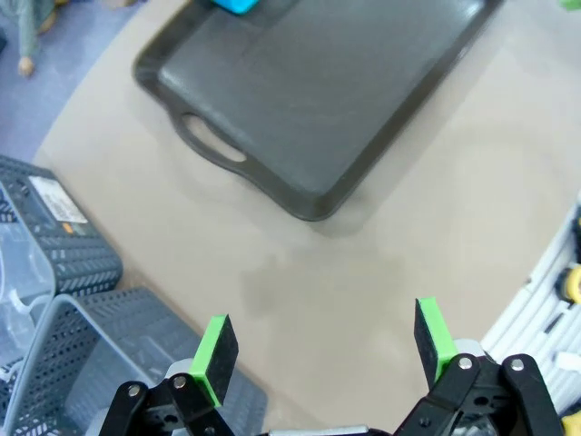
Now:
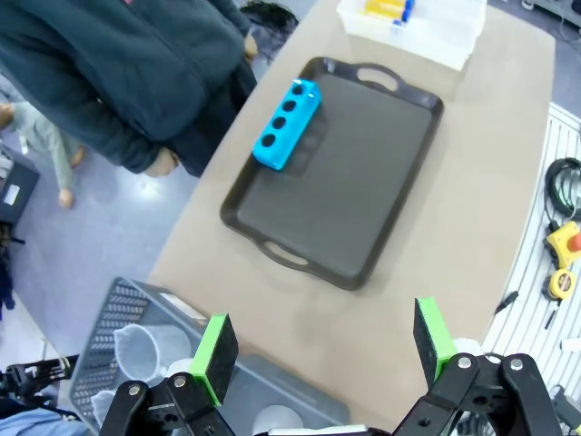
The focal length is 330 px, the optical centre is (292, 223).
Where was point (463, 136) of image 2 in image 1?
[520, 44]
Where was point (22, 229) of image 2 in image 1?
out of view
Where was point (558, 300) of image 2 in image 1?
[571, 302]
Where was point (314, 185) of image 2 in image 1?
[284, 44]
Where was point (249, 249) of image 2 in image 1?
[163, 124]
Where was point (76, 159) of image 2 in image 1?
[43, 26]
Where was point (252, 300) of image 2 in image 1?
[153, 204]
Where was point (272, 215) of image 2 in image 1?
[209, 78]
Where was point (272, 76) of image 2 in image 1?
out of view
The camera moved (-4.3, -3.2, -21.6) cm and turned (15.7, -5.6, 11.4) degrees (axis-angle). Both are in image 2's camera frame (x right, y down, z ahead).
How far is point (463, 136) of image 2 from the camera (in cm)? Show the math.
Match in image 1: (520, 44)
Lens distortion: too large to triangulate
Depth ≈ 54.5 cm
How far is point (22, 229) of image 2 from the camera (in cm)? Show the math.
Match in image 1: out of view, so can't triangulate
Depth ≈ 204.6 cm
